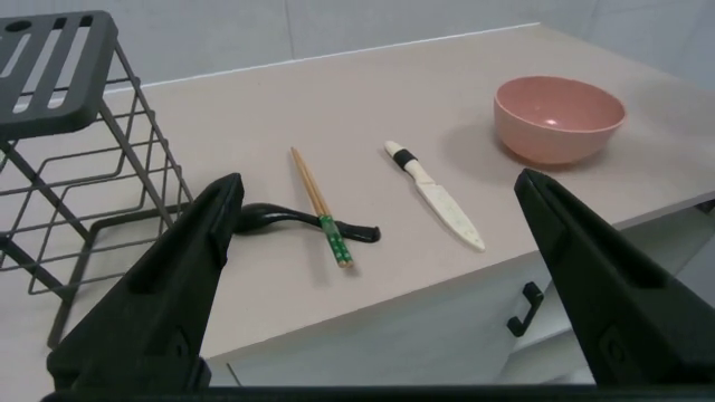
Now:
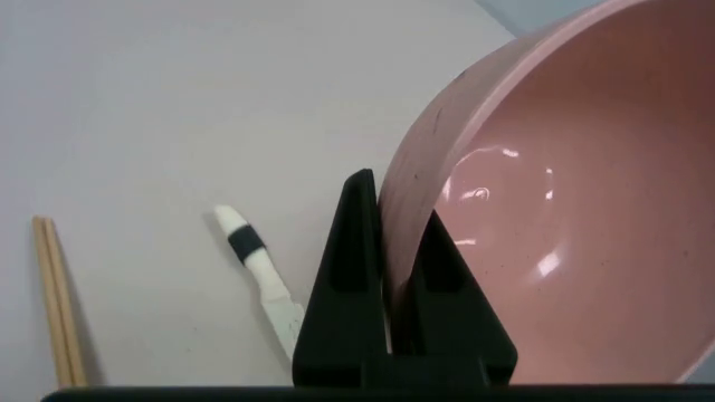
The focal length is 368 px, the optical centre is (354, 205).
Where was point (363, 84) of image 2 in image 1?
[482, 87]
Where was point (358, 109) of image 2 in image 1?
[478, 100]
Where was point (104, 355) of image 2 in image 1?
[324, 202]
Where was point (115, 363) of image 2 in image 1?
[330, 206]
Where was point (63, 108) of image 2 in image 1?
[294, 107]
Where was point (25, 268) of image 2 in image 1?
[282, 167]
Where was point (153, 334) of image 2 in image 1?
[350, 196]
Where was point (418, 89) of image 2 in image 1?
hidden
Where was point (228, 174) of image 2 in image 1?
[389, 131]
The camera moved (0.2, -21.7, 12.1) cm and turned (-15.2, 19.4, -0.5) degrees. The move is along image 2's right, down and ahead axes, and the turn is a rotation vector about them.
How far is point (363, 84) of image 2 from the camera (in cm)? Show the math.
Match in image 1: (482, 87)
Lens distortion: small
Corrected for the turn = (482, 87) rotated by (15.2, -19.4, 0.5) degrees = (361, -22)
Parallax in y = -22 - 84 = -106 px
Pixels from centre = -22 - 205 = -227 px
Depth = (focal length × move down - pixels from centre × move ahead) / parallax = (368 × (-21.7) - (-227) × 12.1) / (-106) = (-7985.6 - (-2746.7)) / (-106) = -5238.9 / (-106) = 49.4 cm
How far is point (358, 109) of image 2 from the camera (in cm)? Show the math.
Match in image 1: (478, 100)
Lens distortion: small
Corrected for the turn = (478, 100) rotated by (15.2, -19.4, 0.5) degrees = (356, -7)
Parallax in y = -7 - 109 = -116 px
Pixels from centre = -7 - 205 = -212 px
Depth = (focal length × move down - pixels from centre × move ahead) / parallax = (368 × (-21.7) - (-212) × 12.1) / (-116) = (-7985.6 - (-2565.2)) / (-116) = -5420.4 / (-116) = 46.7 cm
